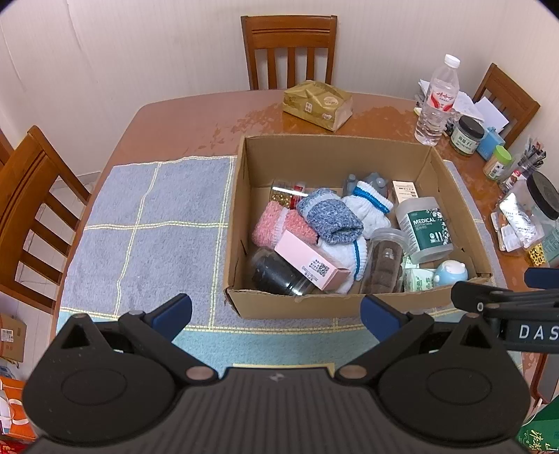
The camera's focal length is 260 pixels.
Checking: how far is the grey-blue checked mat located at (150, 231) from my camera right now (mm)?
370 mm.
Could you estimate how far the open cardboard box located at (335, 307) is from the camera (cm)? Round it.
It's about 25 cm away.
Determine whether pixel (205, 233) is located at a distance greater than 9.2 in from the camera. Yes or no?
yes
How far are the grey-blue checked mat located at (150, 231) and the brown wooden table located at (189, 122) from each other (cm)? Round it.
About 29 cm, straight-line.
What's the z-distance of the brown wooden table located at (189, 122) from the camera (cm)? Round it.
Maybe 53 cm.
